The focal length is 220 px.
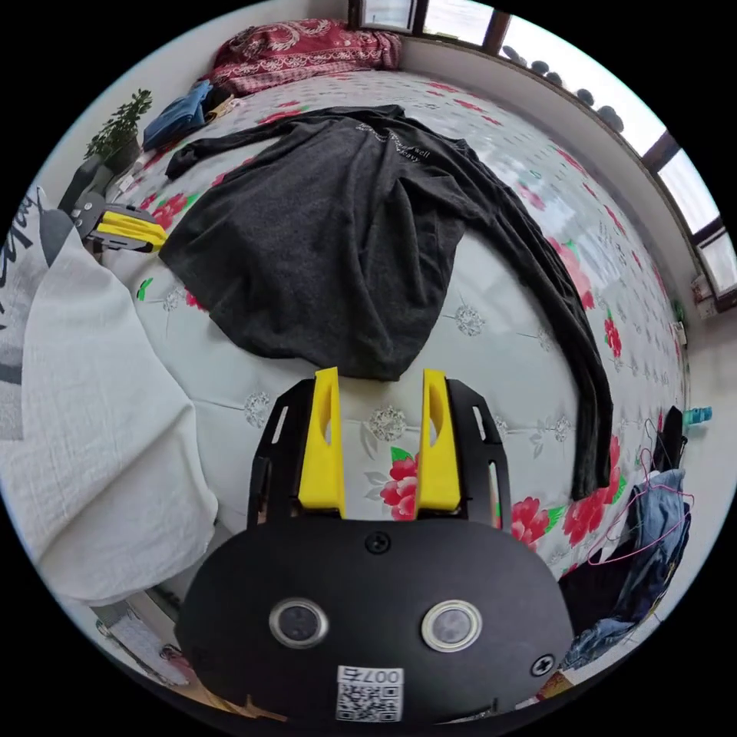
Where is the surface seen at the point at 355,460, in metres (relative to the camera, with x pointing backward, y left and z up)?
(-0.172, 0.012, -0.068)

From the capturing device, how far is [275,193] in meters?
0.192

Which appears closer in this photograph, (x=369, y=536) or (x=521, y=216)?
(x=369, y=536)

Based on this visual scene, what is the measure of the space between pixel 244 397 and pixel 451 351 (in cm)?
19.0

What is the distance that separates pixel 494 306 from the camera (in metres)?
0.198

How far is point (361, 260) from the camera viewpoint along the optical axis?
189 millimetres

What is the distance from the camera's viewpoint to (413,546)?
1.69 inches

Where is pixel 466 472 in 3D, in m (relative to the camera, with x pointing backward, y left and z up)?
(-0.064, -0.033, -0.032)

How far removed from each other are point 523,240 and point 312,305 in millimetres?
274

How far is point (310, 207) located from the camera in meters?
0.191

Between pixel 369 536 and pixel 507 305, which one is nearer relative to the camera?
pixel 369 536

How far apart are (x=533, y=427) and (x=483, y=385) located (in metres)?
0.081

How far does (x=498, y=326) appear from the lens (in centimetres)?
19.6

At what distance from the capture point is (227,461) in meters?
0.161

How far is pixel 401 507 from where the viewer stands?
0.558 ft

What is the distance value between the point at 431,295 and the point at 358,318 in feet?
0.241

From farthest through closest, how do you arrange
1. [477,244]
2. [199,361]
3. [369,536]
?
[477,244], [199,361], [369,536]

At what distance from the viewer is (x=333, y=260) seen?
0.603 feet

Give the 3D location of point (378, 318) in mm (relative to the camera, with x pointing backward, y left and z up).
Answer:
(-179, -7, 50)

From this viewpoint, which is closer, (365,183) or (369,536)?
(369,536)

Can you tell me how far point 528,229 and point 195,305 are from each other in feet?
1.337

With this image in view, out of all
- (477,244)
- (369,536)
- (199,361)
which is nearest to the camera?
(369,536)

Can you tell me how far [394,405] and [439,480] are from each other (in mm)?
118
